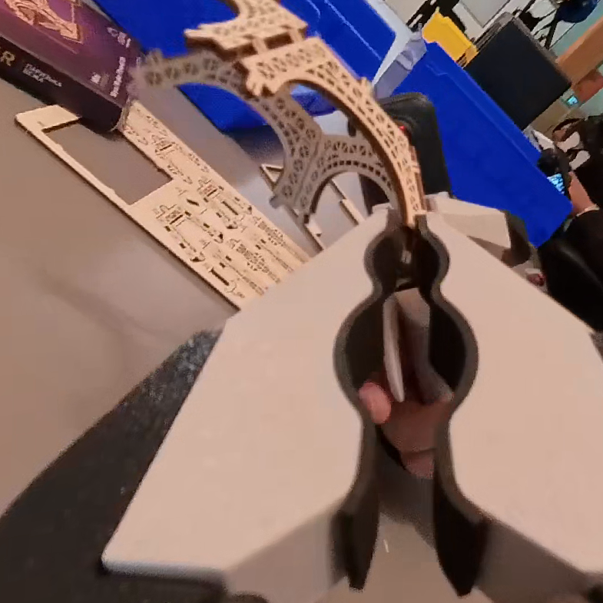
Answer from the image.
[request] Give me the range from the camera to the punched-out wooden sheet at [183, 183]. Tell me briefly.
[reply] The punched-out wooden sheet at [183, 183] sits about 13.4 inches away.
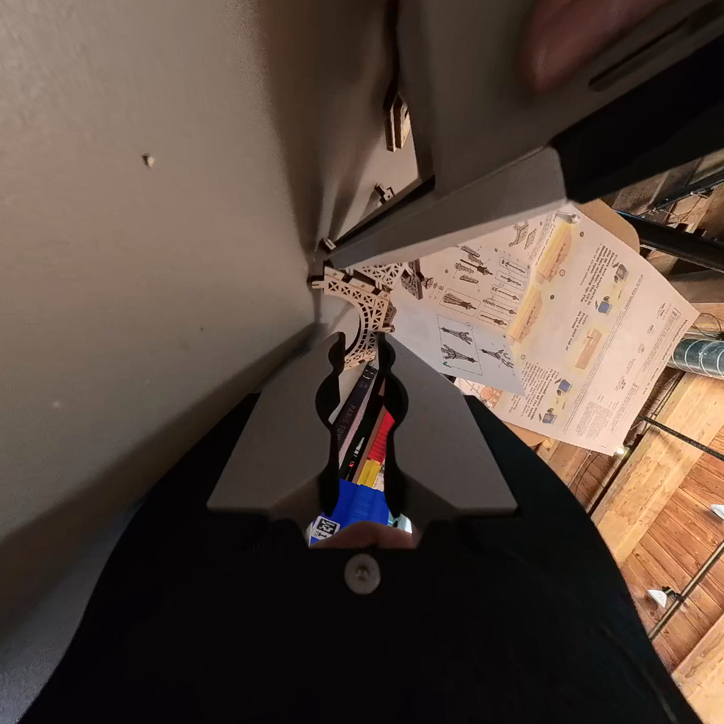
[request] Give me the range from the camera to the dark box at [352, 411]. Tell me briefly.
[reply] The dark box at [352, 411] sits about 12.4 inches away.
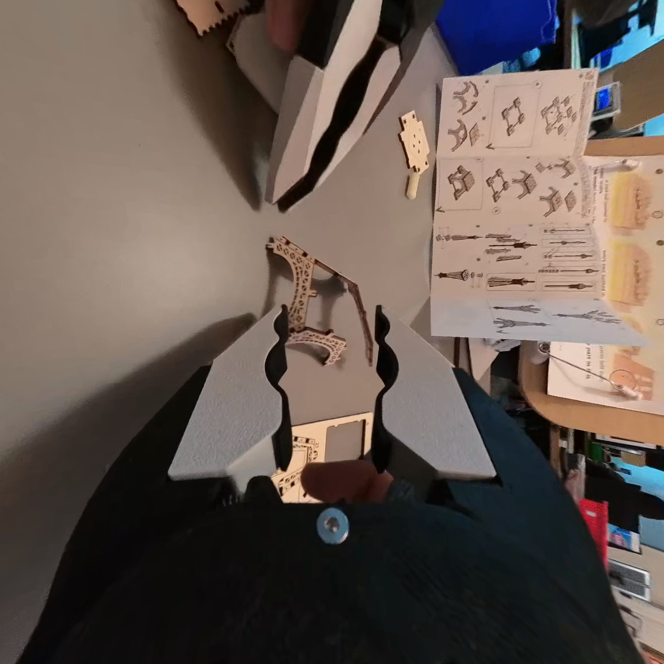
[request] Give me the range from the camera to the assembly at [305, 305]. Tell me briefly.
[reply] The assembly at [305, 305] sits about 6.5 inches away.
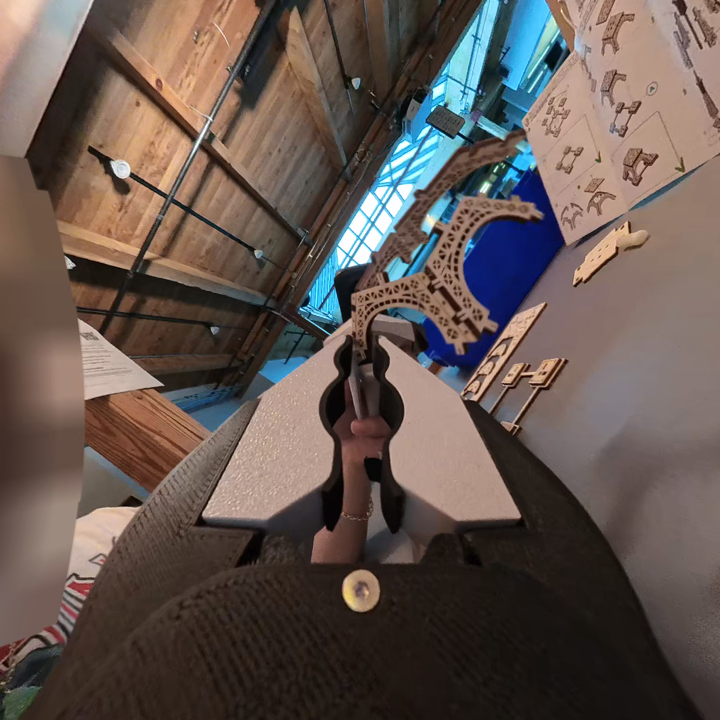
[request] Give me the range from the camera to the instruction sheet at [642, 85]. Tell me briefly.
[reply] The instruction sheet at [642, 85] sits about 9.7 inches away.
